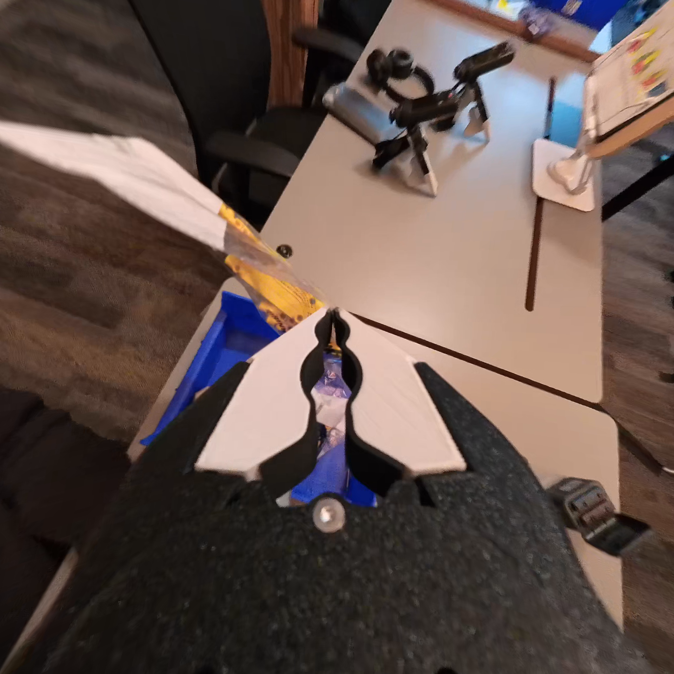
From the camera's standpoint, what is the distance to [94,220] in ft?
4.257

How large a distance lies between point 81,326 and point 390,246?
4.156 ft

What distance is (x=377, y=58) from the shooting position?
728 millimetres

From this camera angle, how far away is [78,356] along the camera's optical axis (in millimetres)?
1101

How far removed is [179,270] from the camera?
1270 mm

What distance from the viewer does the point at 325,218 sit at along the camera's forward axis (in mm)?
615

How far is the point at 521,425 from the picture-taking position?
494mm

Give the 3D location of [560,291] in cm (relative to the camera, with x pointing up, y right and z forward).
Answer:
(10.2, 50.2, 63.6)

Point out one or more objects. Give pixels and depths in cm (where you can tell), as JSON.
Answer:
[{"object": "clear plastic bag", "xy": [270, 281]}, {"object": "open blue bin", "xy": [218, 350], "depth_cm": 45.0}]

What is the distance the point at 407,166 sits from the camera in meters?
0.701

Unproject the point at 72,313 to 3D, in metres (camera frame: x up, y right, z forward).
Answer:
(0.096, -1.075, 1.151)

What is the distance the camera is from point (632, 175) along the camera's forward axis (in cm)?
191.8

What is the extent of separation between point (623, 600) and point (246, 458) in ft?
5.715

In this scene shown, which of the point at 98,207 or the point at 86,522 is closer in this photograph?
the point at 86,522

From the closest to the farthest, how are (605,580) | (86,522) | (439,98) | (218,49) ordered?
(86,522)
(605,580)
(439,98)
(218,49)

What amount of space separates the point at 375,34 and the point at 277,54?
1.936ft

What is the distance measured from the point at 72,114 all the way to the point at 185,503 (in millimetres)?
2297

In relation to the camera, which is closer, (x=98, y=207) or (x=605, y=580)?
(x=605, y=580)
